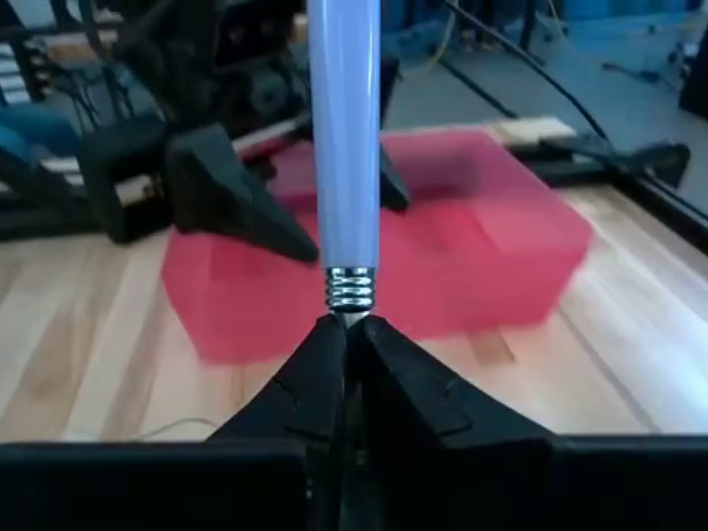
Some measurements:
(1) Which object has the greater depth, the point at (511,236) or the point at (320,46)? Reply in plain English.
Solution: The point at (511,236) is further away.
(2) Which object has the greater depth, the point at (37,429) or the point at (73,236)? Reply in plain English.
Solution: The point at (73,236) is further away.
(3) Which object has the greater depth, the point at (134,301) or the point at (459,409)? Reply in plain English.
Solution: The point at (134,301) is further away.
